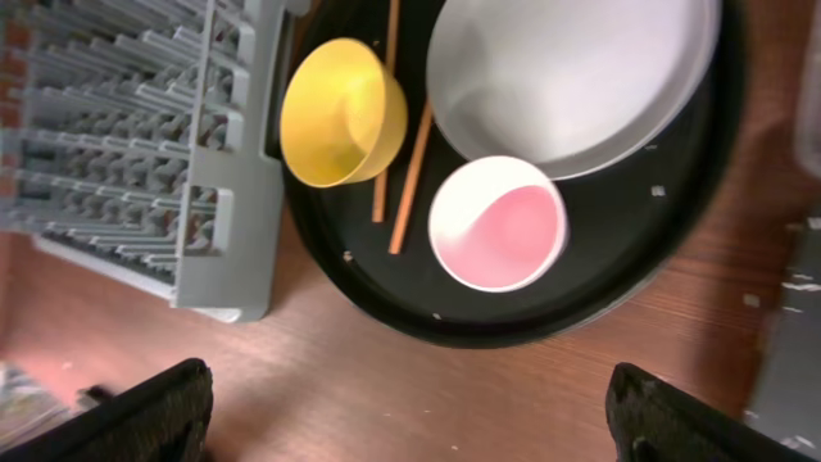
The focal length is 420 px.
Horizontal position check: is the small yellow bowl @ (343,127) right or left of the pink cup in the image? left
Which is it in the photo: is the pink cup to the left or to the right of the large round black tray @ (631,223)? left
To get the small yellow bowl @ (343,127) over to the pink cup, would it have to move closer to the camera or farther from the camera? closer
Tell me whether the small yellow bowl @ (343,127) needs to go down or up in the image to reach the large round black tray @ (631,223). down
